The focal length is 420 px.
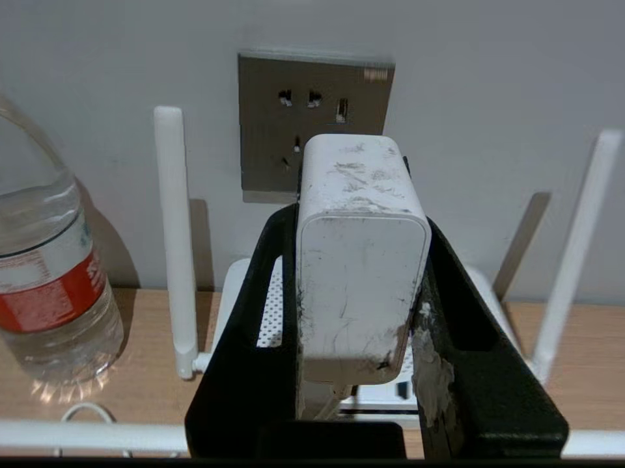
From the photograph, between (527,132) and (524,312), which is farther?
(524,312)

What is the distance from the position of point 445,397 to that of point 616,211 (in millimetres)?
323

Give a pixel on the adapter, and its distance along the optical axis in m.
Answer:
[360, 246], 0.089 m

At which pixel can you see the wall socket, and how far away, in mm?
(312, 124), 249 mm

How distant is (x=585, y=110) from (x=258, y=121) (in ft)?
0.664

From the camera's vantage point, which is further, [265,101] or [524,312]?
[524,312]

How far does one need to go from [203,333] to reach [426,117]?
213mm

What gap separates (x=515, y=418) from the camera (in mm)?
62

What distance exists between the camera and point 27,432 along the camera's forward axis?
0.816ft

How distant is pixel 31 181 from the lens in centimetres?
19.3

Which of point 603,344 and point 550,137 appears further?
point 603,344

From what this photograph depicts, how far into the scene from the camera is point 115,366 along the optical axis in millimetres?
287

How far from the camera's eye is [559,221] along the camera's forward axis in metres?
0.312

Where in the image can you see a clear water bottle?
(6, 208)

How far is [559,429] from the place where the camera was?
0.203 ft

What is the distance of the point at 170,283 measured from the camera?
0.236m

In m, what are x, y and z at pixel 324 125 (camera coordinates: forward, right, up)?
(0.249, 0.008, 0.064)

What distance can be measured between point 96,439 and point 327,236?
236 mm

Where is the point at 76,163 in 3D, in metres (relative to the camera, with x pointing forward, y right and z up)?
(0.273, -0.152, 0.046)

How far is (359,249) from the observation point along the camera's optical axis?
0.292 feet
